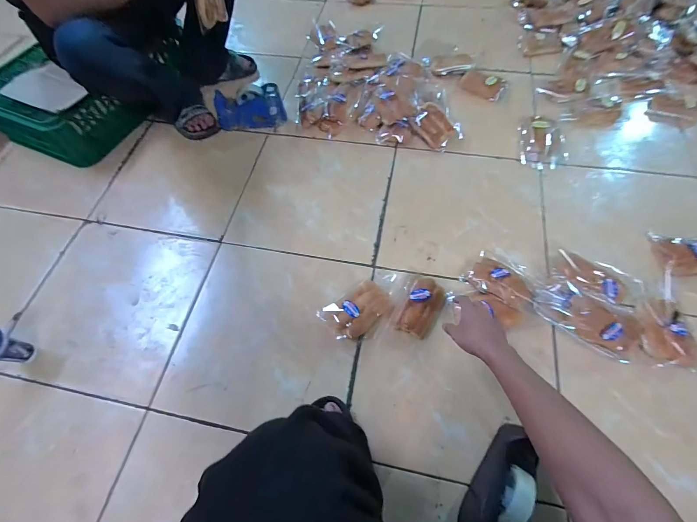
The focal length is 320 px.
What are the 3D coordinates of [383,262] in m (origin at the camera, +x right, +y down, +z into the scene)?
(0.086, 0.005, 0.798)

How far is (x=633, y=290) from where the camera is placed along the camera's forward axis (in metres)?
0.715

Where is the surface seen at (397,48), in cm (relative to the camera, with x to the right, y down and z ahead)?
(18.3, -78.9, 120.3)

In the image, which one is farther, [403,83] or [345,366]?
[403,83]

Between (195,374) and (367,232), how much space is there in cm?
51.5

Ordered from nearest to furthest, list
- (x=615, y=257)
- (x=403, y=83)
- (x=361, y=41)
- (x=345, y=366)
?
(x=345, y=366) → (x=615, y=257) → (x=403, y=83) → (x=361, y=41)

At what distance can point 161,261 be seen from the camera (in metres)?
0.836

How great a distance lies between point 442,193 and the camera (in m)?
0.887

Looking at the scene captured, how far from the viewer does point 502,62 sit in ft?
3.693

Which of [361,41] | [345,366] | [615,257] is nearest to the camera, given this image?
[345,366]

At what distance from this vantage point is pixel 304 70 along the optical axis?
1203 mm

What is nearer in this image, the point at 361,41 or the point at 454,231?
the point at 454,231

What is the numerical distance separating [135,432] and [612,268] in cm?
107.7

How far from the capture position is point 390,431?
626 mm

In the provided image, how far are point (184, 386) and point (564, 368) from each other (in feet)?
2.587

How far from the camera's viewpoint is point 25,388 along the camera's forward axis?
27.03 inches

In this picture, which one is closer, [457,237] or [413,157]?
[457,237]

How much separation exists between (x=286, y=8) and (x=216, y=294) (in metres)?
1.155

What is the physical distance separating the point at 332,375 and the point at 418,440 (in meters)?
0.206

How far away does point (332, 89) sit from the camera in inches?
40.24

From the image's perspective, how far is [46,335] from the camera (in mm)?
746

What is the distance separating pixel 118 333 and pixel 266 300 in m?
0.353

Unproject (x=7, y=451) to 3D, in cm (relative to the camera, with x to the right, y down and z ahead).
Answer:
(-67.0, 37.4, 63.8)
